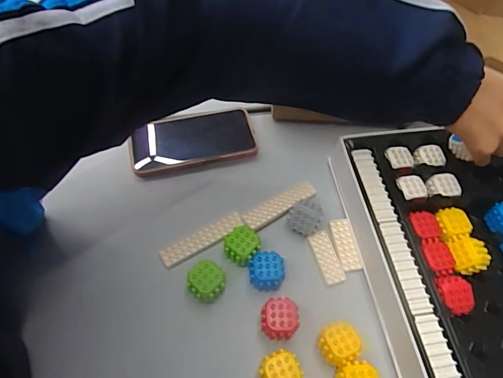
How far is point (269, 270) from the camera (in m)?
0.386
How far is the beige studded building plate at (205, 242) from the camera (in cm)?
43.1
